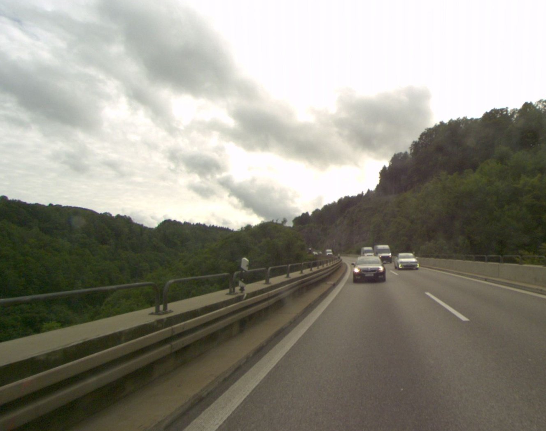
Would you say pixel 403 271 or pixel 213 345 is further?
pixel 403 271

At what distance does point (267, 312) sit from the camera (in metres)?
8.93

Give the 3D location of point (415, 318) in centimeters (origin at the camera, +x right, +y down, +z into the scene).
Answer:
(344, 251, 844)

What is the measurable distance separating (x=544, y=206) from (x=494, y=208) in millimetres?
8091

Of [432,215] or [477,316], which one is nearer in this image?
[477,316]

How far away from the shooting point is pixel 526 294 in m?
11.0

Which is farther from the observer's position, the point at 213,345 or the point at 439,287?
the point at 439,287

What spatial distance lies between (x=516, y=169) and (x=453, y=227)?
22548mm

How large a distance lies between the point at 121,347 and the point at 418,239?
194ft

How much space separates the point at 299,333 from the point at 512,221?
51.7 metres

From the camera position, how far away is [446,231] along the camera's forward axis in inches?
2377

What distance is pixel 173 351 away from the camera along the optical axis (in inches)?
191

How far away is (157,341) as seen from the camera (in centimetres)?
474

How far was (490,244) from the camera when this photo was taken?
49949mm

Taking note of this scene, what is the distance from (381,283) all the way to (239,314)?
13082 millimetres

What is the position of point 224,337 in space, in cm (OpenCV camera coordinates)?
(-74, 203, 647)

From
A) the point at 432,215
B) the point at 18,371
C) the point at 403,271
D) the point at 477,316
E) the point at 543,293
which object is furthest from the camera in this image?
the point at 432,215

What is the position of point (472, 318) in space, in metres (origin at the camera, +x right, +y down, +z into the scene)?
(4.65, 2.40, 7.82)

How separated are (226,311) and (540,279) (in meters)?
11.8

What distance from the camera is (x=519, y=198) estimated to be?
55605mm

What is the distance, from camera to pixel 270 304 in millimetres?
8905

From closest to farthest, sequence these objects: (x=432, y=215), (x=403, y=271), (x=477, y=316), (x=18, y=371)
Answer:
(x=18, y=371) < (x=477, y=316) < (x=403, y=271) < (x=432, y=215)

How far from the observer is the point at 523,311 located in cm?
823
